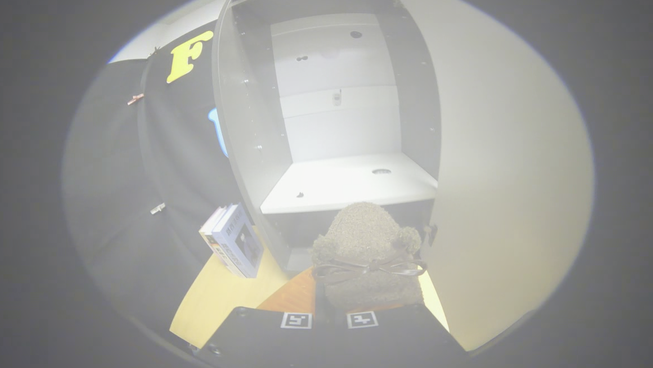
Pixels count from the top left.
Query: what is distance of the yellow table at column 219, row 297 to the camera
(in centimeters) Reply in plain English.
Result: Depth: 36.4 centimeters.
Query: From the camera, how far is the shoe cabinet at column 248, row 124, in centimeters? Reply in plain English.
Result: That's 28.9 centimeters.
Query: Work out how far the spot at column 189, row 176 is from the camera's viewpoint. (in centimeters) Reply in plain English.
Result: 56.2 centimeters, roughly.
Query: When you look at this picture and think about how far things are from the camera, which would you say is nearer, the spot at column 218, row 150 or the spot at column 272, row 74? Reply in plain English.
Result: I'd say the spot at column 272, row 74.
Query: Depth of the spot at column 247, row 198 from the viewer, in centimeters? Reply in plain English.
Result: Close to 28.1 centimeters.
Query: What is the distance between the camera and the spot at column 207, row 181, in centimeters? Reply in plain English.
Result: The camera is 59.2 centimeters from the spot at column 207, row 181.
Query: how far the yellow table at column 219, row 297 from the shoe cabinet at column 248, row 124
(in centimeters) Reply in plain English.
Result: Looks like 53.4 centimeters.
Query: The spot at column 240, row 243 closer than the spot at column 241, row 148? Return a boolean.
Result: false
